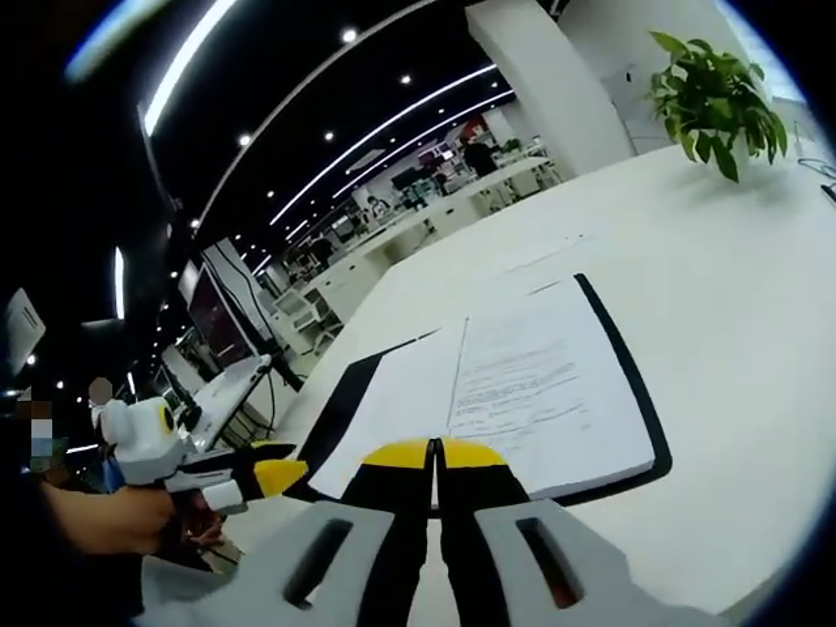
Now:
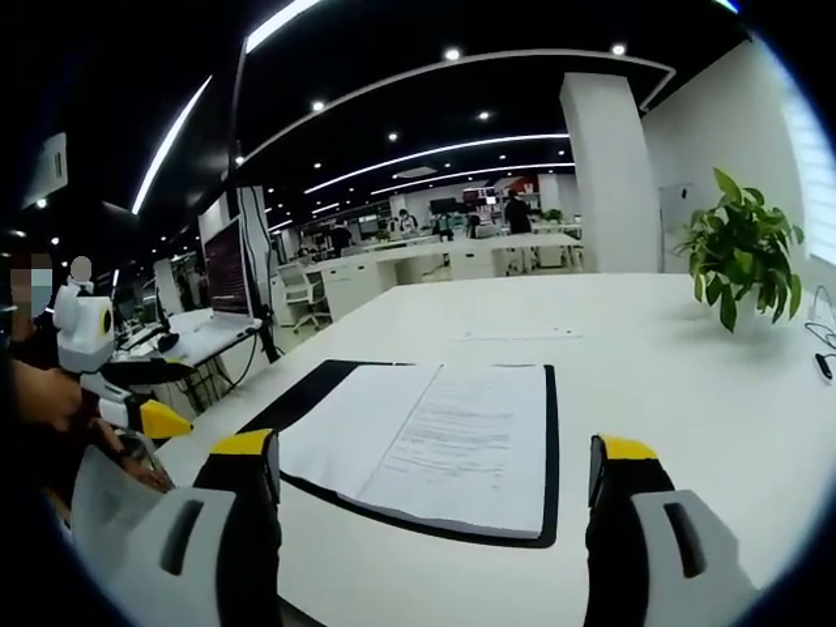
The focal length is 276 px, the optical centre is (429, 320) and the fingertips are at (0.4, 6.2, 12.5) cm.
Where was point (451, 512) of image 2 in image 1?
[547, 477]
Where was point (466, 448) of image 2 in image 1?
[532, 395]
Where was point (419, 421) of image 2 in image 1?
[468, 386]
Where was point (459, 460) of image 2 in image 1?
[528, 413]
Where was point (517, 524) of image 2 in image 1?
[627, 460]
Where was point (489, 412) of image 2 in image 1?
[539, 346]
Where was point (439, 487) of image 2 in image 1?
[521, 453]
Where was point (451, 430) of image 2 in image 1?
[506, 382]
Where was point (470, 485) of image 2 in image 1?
[555, 435]
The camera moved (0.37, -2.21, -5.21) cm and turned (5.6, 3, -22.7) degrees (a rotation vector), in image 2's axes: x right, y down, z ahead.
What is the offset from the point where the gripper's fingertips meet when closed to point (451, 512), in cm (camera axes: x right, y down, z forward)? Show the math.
Match in image 1: (547, 477)
Lens distortion: too large to triangulate
Depth by eye ≈ 21.0 cm
Right of the camera ≈ 2.1 cm
Down from the camera ≈ 17.8 cm
Offset = (right, down, depth) - fingertips = (2.1, 17.8, 21.0) - (0.4, 6.2, 12.5) = (1.7, 11.6, 8.5) cm
Between the fingers? no
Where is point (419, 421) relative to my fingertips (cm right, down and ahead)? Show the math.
Match in image 1: (468, 386)
Lens distortion: small
Without the rotation = (468, 386) rotated by (-5.6, -3, 22.7) degrees = (420, 422)
Disparity in x = 420 - 419 = 1 px, too small to triangulate
Depth by eye ≈ 35.2 cm
Right of the camera ≈ -1.2 cm
Down from the camera ≈ 13.5 cm
Offset = (right, down, depth) - fingertips = (-1.2, 13.5, 35.2) - (0.4, 6.2, 12.5) = (-1.6, 7.3, 22.7) cm
Between the fingers? no
